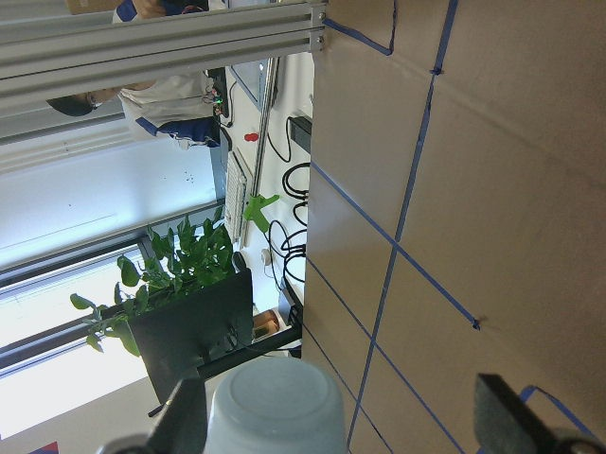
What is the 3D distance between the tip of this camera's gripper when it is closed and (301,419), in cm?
3.1

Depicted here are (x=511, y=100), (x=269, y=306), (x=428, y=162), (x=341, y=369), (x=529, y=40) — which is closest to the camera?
(x=529, y=40)

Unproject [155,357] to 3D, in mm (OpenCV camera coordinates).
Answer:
(-386, 339, 1139)

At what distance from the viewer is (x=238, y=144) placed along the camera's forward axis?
131.8 cm

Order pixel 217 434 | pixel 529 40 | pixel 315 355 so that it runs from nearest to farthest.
pixel 217 434 < pixel 529 40 < pixel 315 355

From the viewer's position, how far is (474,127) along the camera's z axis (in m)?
0.44

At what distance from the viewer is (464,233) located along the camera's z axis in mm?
499

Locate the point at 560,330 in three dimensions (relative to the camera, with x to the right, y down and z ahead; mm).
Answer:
(248, 101, 428)

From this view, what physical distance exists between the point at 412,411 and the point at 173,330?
0.62 metres

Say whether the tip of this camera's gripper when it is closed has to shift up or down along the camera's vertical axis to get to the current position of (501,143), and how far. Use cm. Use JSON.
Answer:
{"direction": "up", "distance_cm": 13.7}

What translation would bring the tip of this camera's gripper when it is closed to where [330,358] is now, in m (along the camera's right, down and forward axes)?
(0.047, 0.244, 0.846)

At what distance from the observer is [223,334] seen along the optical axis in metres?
1.22

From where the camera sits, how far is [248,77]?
1.02 m

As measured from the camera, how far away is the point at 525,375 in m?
0.49

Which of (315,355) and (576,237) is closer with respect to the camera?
(576,237)

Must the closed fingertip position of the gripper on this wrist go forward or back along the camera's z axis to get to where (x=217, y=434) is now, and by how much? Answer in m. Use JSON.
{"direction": "forward", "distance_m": 0.021}

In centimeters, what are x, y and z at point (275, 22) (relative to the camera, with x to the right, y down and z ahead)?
(-3.8, -25.9, 55.6)

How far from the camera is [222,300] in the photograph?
1.12m

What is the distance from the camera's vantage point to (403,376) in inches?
28.91

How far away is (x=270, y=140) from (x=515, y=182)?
74.5 centimetres

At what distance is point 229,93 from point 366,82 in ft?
2.44

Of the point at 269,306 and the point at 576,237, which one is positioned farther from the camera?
the point at 269,306

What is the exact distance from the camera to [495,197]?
443 millimetres

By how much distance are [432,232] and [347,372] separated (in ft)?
1.66

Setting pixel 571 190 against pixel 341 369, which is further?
pixel 341 369

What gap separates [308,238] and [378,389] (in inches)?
12.51

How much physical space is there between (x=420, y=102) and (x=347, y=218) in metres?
0.27
